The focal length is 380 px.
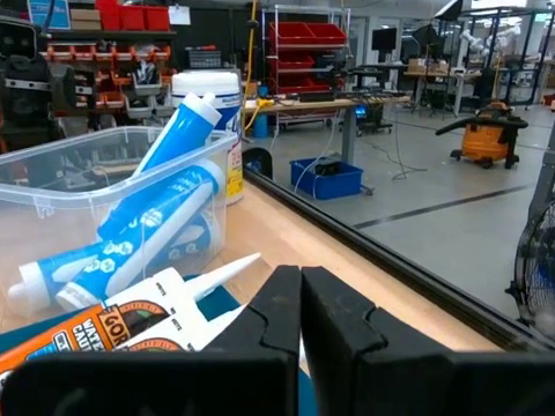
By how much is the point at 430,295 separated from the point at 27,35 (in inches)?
23.06

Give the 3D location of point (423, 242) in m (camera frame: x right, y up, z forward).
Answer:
(0.863, -0.201, 2.246)

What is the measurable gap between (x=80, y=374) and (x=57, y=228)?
0.304m

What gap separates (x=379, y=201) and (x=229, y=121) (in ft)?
7.832

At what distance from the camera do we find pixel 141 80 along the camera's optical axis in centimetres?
209.2

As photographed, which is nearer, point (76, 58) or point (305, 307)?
point (305, 307)

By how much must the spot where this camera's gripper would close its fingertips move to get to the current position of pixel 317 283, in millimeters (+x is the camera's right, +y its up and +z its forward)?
(3, 1, -21)

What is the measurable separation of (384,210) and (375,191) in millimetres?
398

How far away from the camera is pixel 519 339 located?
12.38 inches

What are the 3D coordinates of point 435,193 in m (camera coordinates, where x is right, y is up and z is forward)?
(1.231, 0.114, 2.973)

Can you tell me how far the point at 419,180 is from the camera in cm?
326.6

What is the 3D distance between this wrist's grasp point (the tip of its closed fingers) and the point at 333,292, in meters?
0.027

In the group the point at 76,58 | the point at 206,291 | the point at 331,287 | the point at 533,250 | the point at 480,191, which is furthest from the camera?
the point at 480,191

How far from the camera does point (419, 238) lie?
7.473 feet

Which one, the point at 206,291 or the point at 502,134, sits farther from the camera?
the point at 502,134

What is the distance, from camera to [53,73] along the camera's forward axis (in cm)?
45.9

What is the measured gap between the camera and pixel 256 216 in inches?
23.01

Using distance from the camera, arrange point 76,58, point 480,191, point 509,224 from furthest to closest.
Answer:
point 480,191
point 509,224
point 76,58

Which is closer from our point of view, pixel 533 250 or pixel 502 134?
pixel 533 250

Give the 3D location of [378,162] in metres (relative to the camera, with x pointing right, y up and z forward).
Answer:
(1.003, 0.455, 3.773)

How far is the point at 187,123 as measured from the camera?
0.378 meters

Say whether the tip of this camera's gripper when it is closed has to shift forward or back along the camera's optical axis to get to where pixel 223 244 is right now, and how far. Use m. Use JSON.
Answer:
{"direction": "forward", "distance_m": 0.382}

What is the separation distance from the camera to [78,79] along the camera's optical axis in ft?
1.683

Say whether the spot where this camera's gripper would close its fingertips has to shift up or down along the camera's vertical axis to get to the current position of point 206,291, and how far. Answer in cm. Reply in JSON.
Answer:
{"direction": "down", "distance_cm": 4.4}

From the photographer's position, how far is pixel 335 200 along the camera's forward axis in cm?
285.0

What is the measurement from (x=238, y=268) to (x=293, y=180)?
274.1cm

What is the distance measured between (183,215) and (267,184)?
35.3 centimetres
